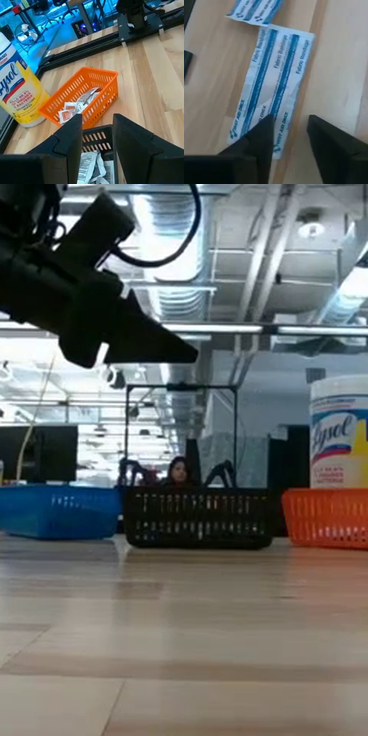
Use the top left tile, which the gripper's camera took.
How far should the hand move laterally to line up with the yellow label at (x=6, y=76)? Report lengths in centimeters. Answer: 16.8 cm left.
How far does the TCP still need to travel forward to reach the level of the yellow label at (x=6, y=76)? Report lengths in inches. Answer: 9.1 in.
